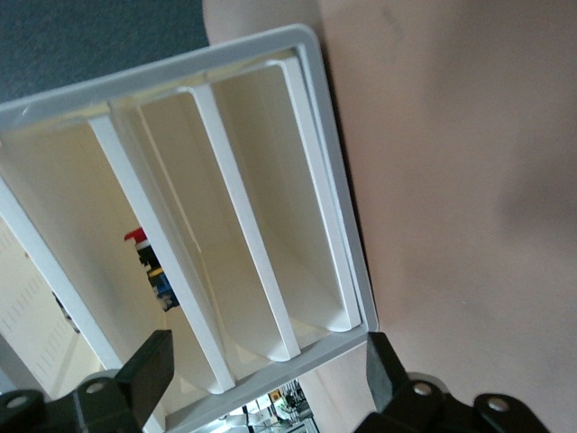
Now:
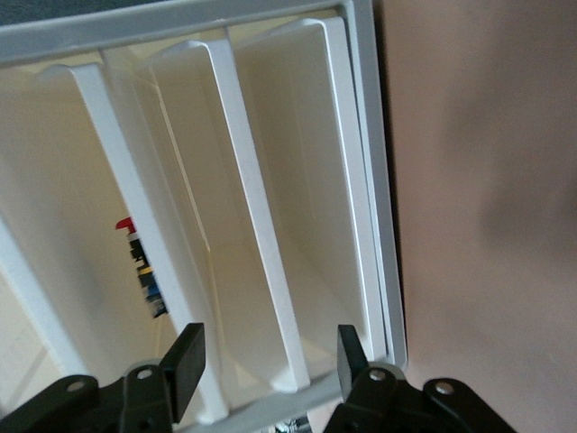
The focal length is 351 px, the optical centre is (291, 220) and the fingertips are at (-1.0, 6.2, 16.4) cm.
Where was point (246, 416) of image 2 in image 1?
[250, 384]
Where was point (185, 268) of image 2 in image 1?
[188, 267]
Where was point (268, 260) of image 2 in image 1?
[256, 253]
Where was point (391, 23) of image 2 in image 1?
[335, 59]
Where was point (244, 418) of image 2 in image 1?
[249, 386]
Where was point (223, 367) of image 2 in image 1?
[225, 348]
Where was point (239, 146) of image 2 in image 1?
[224, 164]
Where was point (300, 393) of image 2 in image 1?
[293, 362]
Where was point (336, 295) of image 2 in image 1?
[315, 276]
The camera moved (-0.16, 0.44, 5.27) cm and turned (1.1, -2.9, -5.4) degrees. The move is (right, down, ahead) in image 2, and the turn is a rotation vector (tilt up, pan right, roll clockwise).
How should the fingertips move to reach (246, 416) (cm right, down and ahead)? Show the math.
Match in image 1: (250, 384)
Lens distortion: small
With the camera's turn undone = (250, 384) rotated by (-1.1, 2.9, 5.4) degrees = (252, 388)
Parallax in y = 388 - 416 = -28 px
Pixels from centre = 388 - 220 = 168 px
Depth = (focal length * move down - pixels from centre * move ahead) / parallax = (351 * 0.44 - 168 * 5.27) / (-28) = (154.44 - 885.36) / (-28) = -730.92 / (-28) = 26.1 cm
Right of the camera = (x - centre x) * depth / focal length = (246 - 291) * 26.1 / 351 = -3.3 cm
Down from the camera = (y - centre y) * depth / focal length = (416 - 220) * 26.1 / 351 = 14.6 cm
From the fingertips = (right, down, depth) - fingertips = (-3.3, 14.6, 26.1) - (-1.0, 6.2, 16.4) = (-2.3, 8.4, 9.7) cm
Between the fingers? no
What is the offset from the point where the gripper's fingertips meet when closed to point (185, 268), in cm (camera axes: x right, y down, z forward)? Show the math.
Match in image 1: (188, 267)
Lens distortion: small
With the camera's turn undone = (188, 267) rotated by (-1.1, 2.9, 5.4) degrees = (203, 264)
Parallax in x = 203 - 185 = 18 px
Pixels from centre = 203 - 291 = -88 px
Depth = (focal length * move right - pixels from centre * move ahead) / parallax = (351 * (-0.16) - (-88) * 5.27) / 18 = (-56.16 - (-463.76)) / 18 = 407.6 / 18 = 22.6 cm
Right of the camera = (x - centre x) * depth / focal length = (185 - 291) * 22.6 / 351 = -6.8 cm
Down from the camera = (y - centre y) * depth / focal length = (268 - 220) * 22.6 / 351 = 3.1 cm
From the fingertips = (right, down, depth) - fingertips = (-6.8, 3.1, 22.6) - (-1.0, 6.2, 16.4) = (-5.8, -3.1, 6.2) cm
Between the fingers? no
